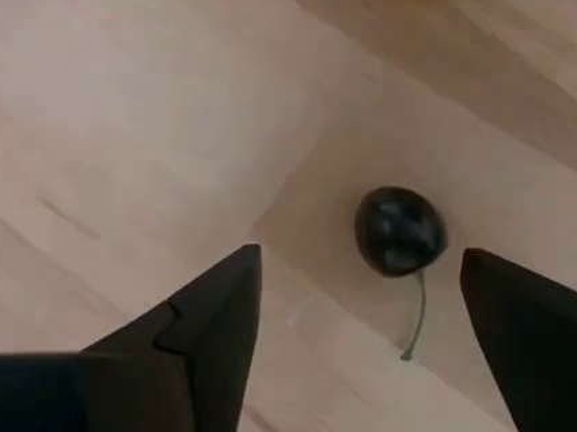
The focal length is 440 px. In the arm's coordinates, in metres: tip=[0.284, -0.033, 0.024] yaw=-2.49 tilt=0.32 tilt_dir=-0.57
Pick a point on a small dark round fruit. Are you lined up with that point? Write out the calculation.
Small dark round fruit: pixel (397, 226)
Where the gripper would land: (357, 250)
Error right in the image ≈ 0.011 m
Error up in the image ≈ 0.008 m
Image right, in the arm's axes = (cos(yaw), sin(yaw)) = (cos(-2.49), sin(-2.49)) = (-0.795, -0.606)
Image up, in the arm's axes = (-sin(yaw), cos(yaw)) = (0.606, -0.795)
Move = error right × image right + error up × image up = 0.011 × (-0.795, -0.606) + 0.008 × (0.606, -0.795) = (-0.004, -0.013) m
Target = tip + move = (0.284, -0.033) + (-0.004, -0.013) = (0.280, -0.046) m
Length of the move = √((-0.004)² + (-0.013)²) = 0.014 m
Lined up (within 0.02 m)? 0.014 < 0.02, so yes
